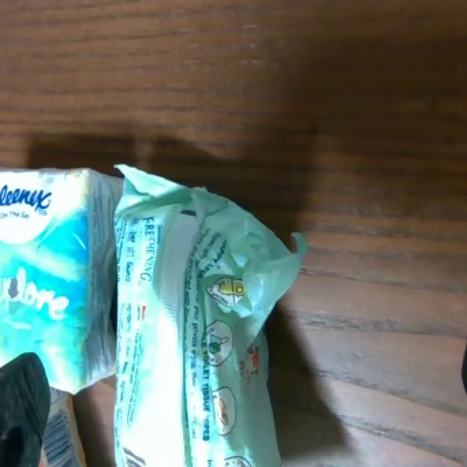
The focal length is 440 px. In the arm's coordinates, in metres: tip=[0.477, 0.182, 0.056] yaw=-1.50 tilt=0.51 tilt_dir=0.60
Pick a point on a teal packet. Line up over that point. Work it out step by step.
Teal packet: pixel (208, 266)
Spot straight below the gripper: (291, 318)
Gap right in the image ~ -0.017 m
Gap up in the image ~ 0.021 m
Image right, in the arm's axes = (cos(yaw), sin(yaw)) = (cos(-1.50), sin(-1.50)) = (0.071, -0.997)
Image up, in the arm's axes = (-sin(yaw), cos(yaw)) = (0.997, 0.071)
Move = gap right * image right + gap up * image up = -0.017 * (0.071, -0.997) + 0.021 * (0.997, 0.071) = (0.020, 0.018) m
Goal = tip + move = (0.477, 0.182) + (0.020, 0.018) = (0.497, 0.200) m
Distance to move = sqrt(0.020**2 + 0.018**2) = 0.027 m
Lined up before the move (within 0.02 m)? 0.027 >= 0.02, so no
